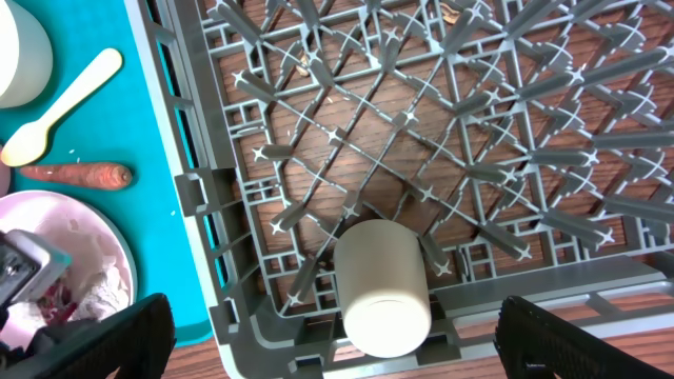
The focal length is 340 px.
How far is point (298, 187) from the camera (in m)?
0.323
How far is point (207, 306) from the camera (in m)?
0.240
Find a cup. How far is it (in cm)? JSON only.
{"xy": [384, 284], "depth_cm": 22.1}
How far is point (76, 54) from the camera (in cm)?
33.7
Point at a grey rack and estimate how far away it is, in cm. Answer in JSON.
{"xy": [422, 125], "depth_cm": 30.6}
